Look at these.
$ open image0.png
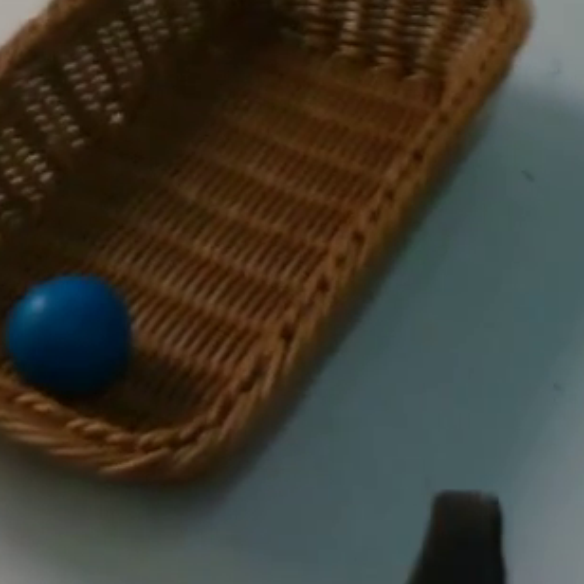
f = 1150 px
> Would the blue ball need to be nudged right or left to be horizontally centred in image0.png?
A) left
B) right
B) right
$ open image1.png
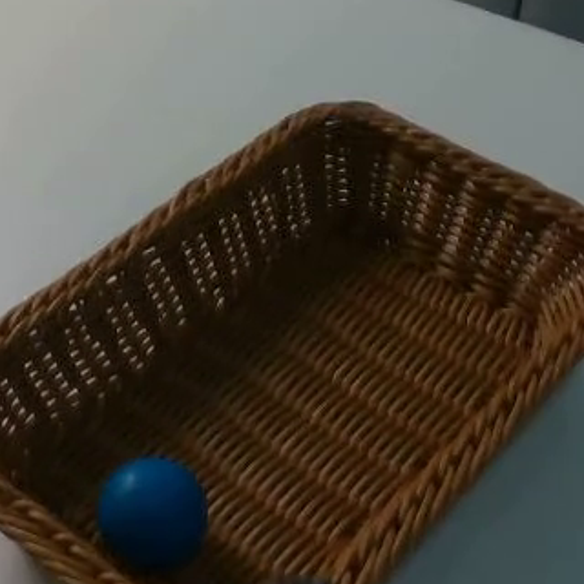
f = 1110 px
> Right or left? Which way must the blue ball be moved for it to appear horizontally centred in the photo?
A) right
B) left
A) right
